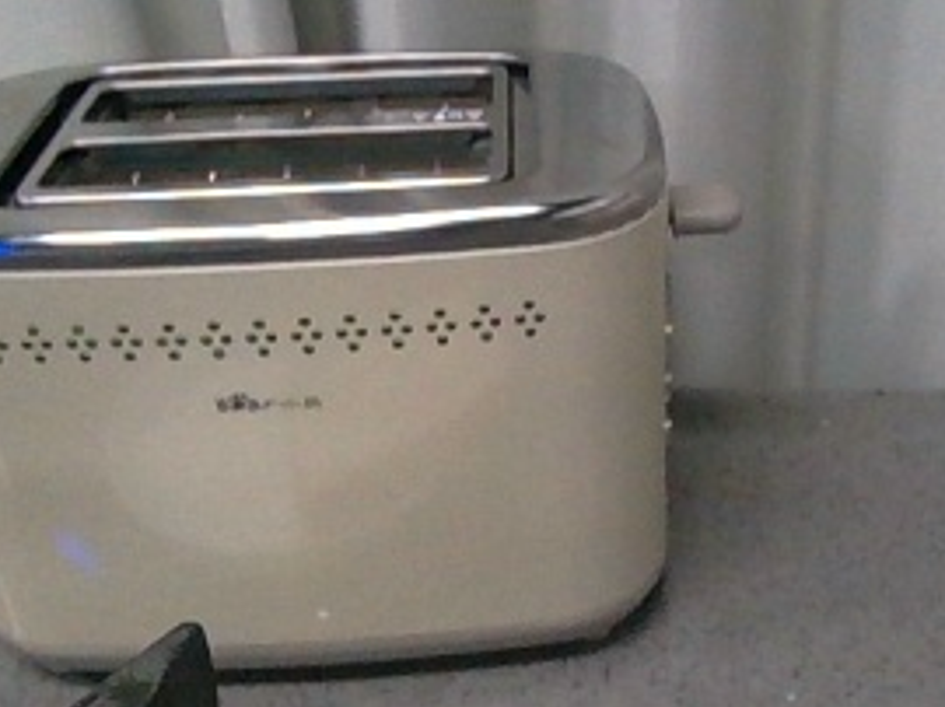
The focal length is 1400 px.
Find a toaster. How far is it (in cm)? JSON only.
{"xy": [281, 348], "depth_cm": 42.3}
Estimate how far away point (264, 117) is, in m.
0.485
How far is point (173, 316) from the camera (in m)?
0.415
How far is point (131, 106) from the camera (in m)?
0.510
